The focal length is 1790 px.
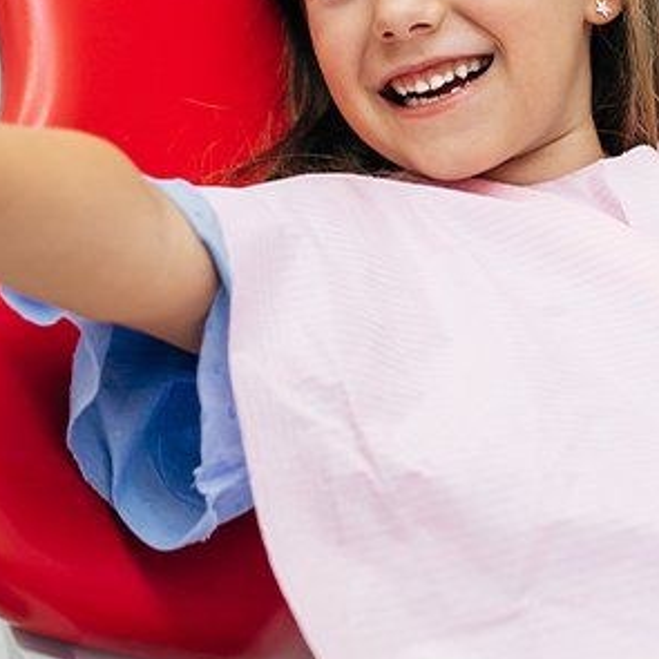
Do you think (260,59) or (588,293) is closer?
(588,293)

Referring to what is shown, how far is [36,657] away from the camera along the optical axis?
0.89m

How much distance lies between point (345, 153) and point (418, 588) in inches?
13.2

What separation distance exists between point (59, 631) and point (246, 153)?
1.07ft

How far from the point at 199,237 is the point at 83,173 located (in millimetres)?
94

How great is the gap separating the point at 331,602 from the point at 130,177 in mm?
210

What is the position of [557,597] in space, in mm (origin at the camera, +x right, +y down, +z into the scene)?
(99, 117, 813)

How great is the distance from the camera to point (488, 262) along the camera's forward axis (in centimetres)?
93

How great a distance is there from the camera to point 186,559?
918mm

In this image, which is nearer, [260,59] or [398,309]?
[398,309]

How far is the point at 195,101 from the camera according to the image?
3.43 ft

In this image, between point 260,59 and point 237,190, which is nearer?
point 237,190

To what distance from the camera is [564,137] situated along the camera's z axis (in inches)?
42.1

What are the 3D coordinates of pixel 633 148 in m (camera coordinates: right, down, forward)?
(0.18, -0.11, 1.09)

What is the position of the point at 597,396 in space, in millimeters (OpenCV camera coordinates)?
(125, 31, 859)

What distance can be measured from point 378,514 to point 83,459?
0.53 ft

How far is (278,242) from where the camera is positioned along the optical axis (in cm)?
85

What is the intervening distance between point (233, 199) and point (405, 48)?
0.18 meters

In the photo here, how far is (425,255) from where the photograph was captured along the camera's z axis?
3.01ft

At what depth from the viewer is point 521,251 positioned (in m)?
0.94

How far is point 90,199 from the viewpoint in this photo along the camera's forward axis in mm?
747
